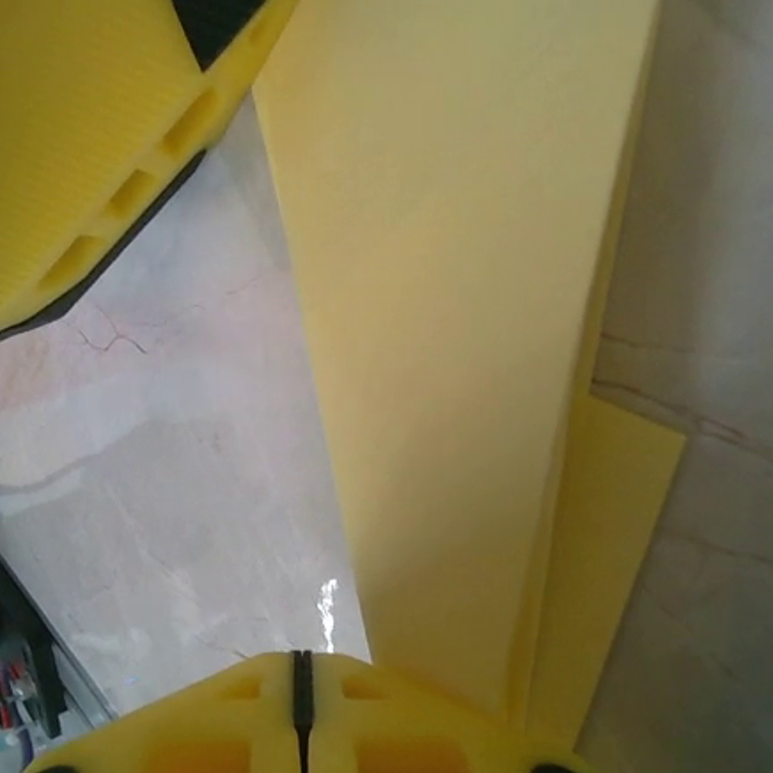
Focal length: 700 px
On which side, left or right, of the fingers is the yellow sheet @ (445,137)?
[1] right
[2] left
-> [1] right
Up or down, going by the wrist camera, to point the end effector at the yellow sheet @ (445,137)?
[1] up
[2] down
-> [1] up
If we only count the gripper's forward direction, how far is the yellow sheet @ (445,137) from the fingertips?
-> 0.007 metres
